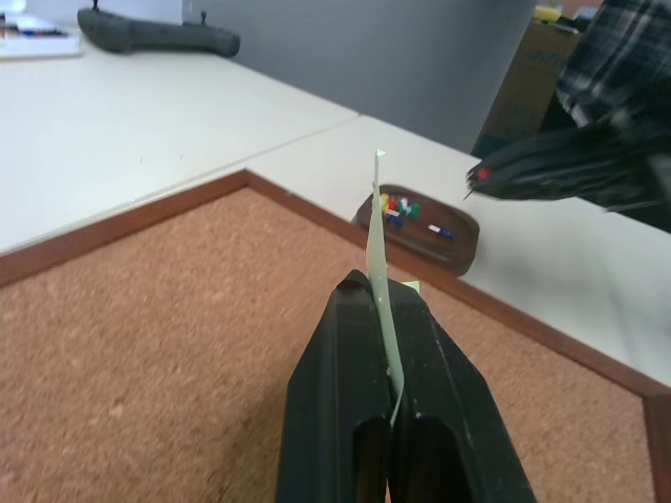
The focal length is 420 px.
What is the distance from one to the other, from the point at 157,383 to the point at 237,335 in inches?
1.47

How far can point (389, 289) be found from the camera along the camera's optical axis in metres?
0.080

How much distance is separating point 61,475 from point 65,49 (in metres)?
0.528

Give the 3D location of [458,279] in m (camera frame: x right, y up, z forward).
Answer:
(0.074, -0.016, 0.250)

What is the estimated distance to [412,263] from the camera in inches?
10.02

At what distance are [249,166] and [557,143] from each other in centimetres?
22.9

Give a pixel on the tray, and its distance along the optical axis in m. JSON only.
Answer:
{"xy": [420, 248], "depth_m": 0.277}

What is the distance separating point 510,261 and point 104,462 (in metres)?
0.286

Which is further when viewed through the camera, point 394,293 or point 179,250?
point 179,250

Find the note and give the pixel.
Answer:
(377,215)

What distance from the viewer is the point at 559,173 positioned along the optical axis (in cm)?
21.5

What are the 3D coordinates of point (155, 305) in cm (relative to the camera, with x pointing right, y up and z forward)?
(-7.9, -2.3, 17.8)

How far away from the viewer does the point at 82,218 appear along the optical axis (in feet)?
0.764

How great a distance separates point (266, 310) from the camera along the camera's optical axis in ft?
0.631

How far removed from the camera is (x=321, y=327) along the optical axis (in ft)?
0.239

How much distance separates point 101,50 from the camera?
20.36 inches

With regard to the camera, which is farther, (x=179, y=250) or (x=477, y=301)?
(x=477, y=301)

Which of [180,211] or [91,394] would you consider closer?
[91,394]

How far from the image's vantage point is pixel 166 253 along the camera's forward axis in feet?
0.685
